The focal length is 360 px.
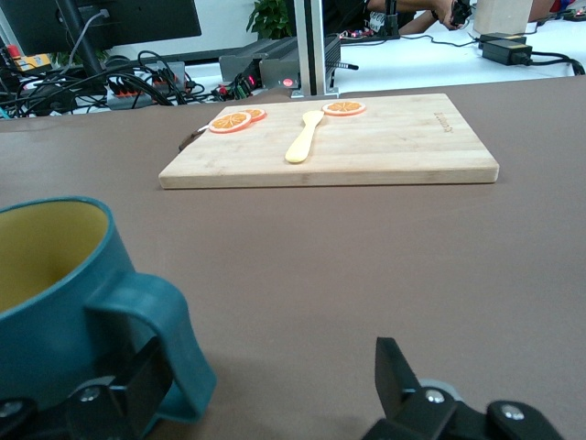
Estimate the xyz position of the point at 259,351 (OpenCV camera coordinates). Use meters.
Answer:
(-0.020, 0.071, 0.197)

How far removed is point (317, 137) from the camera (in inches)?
16.10

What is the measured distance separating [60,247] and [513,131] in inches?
17.82

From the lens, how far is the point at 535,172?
1.073 ft

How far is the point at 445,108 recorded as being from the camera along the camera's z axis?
448 millimetres

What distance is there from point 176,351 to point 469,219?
9.41 inches

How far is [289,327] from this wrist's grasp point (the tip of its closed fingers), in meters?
0.045

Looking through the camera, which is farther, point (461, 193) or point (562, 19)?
point (562, 19)

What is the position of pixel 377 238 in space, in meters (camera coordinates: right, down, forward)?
(0.062, 0.011, 0.270)

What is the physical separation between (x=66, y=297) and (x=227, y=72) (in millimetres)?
773

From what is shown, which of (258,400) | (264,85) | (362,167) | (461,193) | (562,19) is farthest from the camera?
(562,19)

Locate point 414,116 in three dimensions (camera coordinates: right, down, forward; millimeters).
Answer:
(145, -131, 434)

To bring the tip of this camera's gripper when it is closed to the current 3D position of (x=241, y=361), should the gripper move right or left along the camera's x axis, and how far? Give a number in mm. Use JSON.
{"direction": "left", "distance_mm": 19}

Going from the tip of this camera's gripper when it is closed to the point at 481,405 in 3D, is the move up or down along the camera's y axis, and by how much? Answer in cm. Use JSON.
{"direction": "down", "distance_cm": 2.0}

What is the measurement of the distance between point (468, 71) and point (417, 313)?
2.127 feet

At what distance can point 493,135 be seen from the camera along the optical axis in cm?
40.5

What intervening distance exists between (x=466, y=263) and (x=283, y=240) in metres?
0.132

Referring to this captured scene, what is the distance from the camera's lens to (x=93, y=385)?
115mm

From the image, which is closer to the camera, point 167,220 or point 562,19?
point 167,220

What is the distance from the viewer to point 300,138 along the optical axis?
0.394 metres

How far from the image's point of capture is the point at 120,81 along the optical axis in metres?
0.692

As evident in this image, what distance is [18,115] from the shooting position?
74.4 centimetres

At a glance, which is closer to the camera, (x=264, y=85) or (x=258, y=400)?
(x=258, y=400)

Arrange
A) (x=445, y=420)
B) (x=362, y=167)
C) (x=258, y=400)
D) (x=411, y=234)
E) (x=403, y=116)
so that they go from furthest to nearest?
(x=403, y=116)
(x=362, y=167)
(x=411, y=234)
(x=258, y=400)
(x=445, y=420)

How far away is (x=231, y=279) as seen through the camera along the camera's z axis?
0.249m

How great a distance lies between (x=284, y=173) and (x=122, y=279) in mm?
232

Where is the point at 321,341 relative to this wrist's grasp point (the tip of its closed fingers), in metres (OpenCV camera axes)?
(0.025, 0.003, 0.034)
